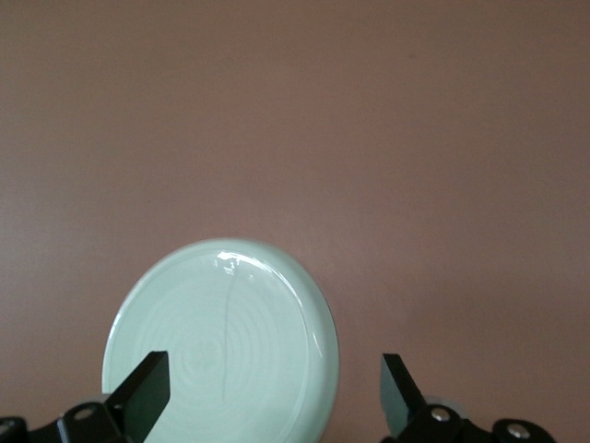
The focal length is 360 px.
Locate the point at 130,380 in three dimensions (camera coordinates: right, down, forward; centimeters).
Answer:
(-5.8, 5.4, 12.3)

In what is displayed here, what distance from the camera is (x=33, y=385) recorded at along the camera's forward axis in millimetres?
294

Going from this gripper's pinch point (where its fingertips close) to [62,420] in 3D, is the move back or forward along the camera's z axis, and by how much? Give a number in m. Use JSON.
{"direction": "back", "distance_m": 0.063}

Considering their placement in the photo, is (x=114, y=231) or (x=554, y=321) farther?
(x=114, y=231)

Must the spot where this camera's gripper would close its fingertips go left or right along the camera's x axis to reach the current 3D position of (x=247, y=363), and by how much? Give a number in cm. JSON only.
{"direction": "left", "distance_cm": 2.5}

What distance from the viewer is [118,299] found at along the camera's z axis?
30.2cm

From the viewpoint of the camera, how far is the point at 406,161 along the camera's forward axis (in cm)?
27.8

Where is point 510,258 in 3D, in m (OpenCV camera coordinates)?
(0.142, 0.022, 0.237)

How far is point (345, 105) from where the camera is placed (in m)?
0.308

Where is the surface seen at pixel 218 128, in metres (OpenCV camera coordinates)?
(-0.074, -0.091, 0.335)

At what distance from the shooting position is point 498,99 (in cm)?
27.5

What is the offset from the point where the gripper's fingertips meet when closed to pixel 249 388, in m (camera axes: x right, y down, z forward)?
(-0.023, 0.048, 0.077)

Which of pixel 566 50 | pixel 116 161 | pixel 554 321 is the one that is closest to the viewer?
pixel 554 321

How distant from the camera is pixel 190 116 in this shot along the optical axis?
34.8cm

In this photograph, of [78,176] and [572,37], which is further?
[78,176]

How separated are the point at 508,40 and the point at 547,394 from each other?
265mm

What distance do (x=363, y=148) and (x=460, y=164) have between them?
0.074 m

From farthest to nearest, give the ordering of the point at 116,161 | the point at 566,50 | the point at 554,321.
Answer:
the point at 116,161
the point at 566,50
the point at 554,321

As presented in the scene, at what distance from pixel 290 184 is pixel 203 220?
8.2cm

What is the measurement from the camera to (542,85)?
0.885 feet

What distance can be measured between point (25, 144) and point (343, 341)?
40.6cm

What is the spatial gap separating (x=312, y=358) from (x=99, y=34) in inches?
17.73

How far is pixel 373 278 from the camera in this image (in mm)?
256

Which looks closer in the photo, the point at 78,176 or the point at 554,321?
the point at 554,321

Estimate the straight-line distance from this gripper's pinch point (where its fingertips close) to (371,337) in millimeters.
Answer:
101

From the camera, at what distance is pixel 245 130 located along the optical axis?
326 millimetres

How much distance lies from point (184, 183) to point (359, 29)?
215 mm
